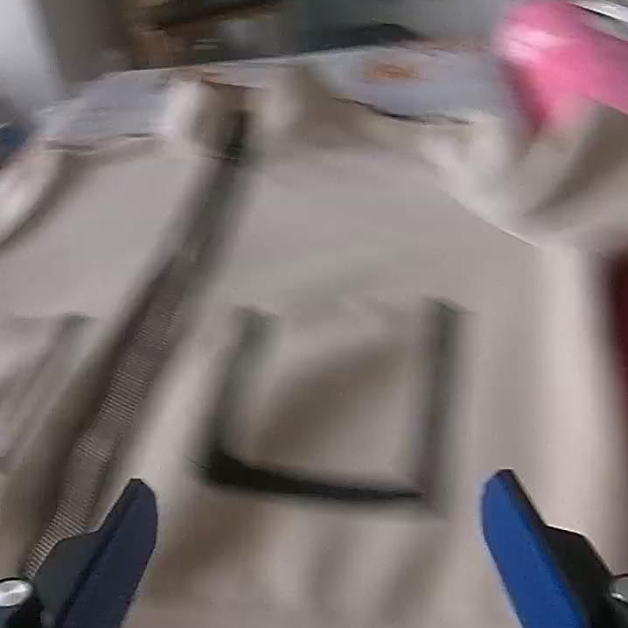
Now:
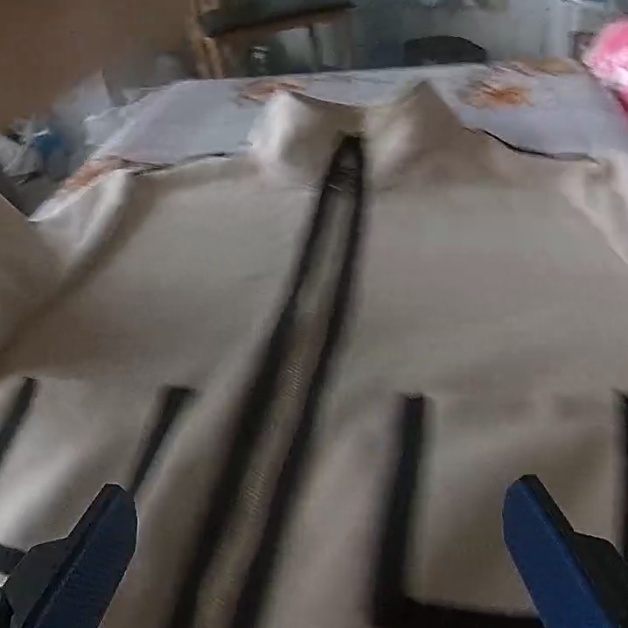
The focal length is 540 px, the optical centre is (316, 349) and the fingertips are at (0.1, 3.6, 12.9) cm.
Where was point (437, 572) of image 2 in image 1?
[263, 444]
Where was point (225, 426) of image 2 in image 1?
[109, 343]
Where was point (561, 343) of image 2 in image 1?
[397, 267]
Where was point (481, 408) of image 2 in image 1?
[317, 320]
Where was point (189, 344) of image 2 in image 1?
[90, 283]
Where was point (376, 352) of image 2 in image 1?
[240, 282]
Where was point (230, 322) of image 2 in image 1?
[125, 265]
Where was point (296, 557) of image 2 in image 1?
[150, 434]
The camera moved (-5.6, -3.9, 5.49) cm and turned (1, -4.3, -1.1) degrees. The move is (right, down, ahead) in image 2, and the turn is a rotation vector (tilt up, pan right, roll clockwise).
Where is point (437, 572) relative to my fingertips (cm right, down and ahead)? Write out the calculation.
In image 1: (263, 444)
Lens distortion: too large to triangulate
Depth ≈ 19.7 cm
Right of the camera ≈ 4.8 cm
Down from the camera ≈ 8.8 cm
From the fingertips = (right, down, depth) - fingertips = (4.8, 8.8, 19.7) - (0.1, 3.6, 12.9) = (4.7, 5.2, 6.8) cm
Would closing now pinch that exact spot? no
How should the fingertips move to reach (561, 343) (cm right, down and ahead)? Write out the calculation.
In image 1: (397, 267)
Lens distortion: too large to triangulate
Depth ≈ 26.1 cm
Right of the camera ≈ 12.8 cm
Down from the camera ≈ -0.3 cm
From the fingertips = (right, down, depth) - fingertips = (12.8, -0.3, 26.1) - (0.1, 3.6, 12.9) = (12.7, -3.9, 13.2) cm
Would closing now pinch that exact spot? no
